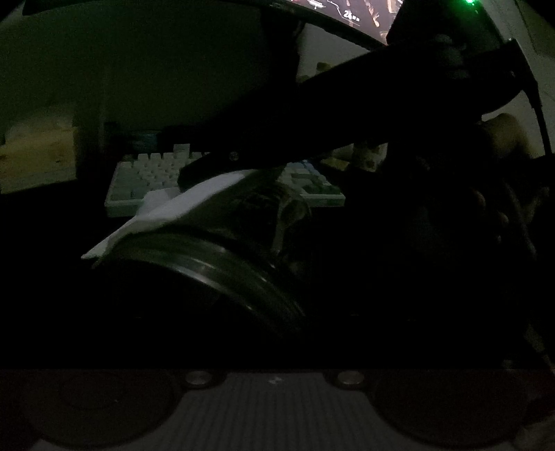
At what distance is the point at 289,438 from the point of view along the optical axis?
0.143 feet

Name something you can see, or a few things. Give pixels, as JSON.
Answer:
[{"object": "clear round container", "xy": [242, 243]}, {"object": "white cloth", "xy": [180, 205]}]
